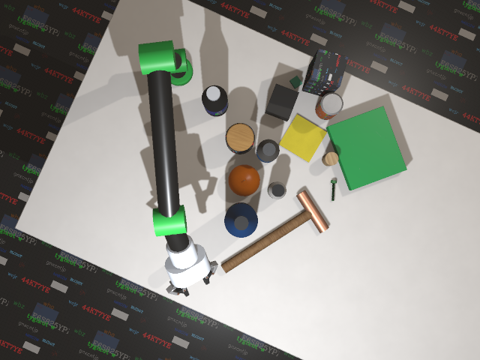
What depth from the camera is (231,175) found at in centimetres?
183.5

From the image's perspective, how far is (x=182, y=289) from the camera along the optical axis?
5.132ft

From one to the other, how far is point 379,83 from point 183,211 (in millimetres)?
1448

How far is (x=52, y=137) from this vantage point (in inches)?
105.17

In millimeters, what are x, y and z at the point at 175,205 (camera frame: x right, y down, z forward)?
(-119, 48, 1412)

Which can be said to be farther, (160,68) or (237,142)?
(237,142)

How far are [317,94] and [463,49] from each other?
40.66 inches

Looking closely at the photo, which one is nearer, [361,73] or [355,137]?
[355,137]

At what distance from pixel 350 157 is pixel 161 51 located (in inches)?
27.88

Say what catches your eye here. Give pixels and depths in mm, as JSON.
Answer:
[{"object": "cylinder", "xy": [330, 159], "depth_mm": 1820}]

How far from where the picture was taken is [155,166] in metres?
1.385

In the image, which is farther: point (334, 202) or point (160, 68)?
point (334, 202)

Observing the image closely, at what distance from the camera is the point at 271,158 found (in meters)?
1.784

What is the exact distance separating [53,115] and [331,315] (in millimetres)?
1309

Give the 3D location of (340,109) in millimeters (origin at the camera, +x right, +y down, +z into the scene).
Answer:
(232, -163, 1760)

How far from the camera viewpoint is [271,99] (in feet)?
5.988

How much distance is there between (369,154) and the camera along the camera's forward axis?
1.848 m

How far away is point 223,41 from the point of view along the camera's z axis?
1.894 meters
